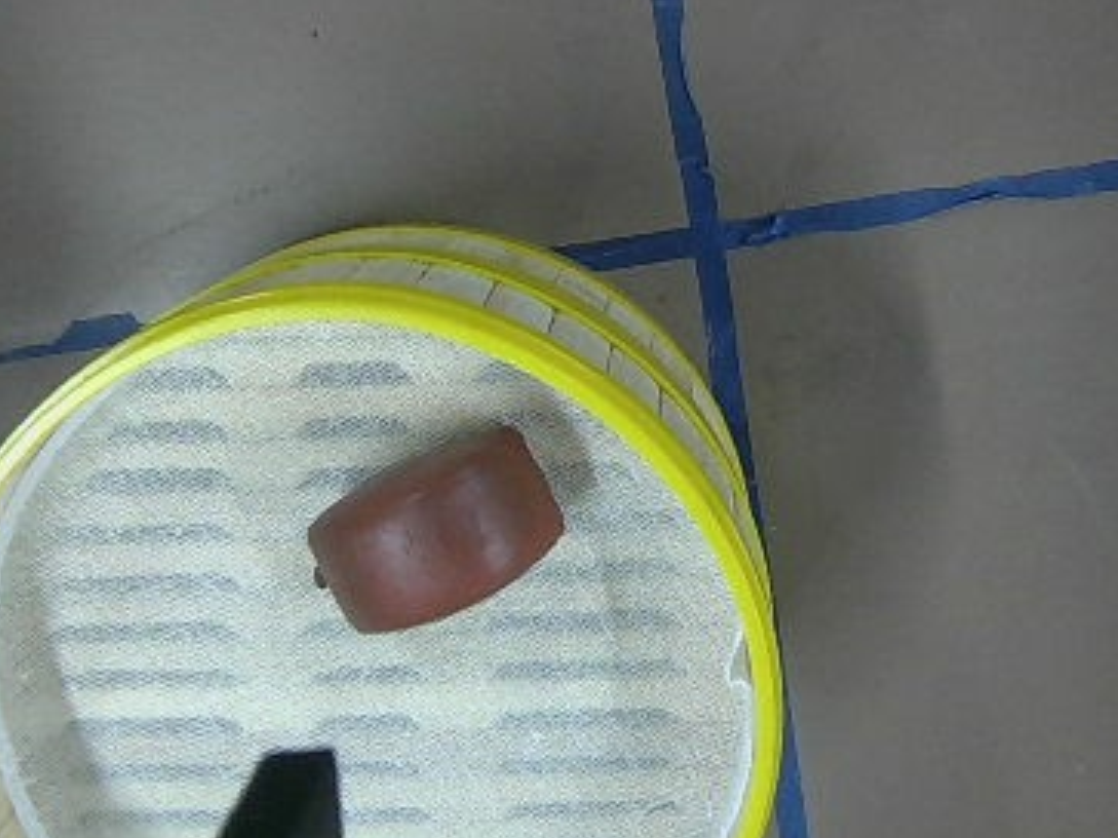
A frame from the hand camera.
The longest visible dimension of the reddish-brown loaf-shaped bun at (438, 534) is 6.2 cm.
The reddish-brown loaf-shaped bun at (438, 534) has a depth from the camera of 36.3 cm.
A grasp on the reddish-brown loaf-shaped bun at (438, 534) requires a jaw opening of about 4.0 cm.
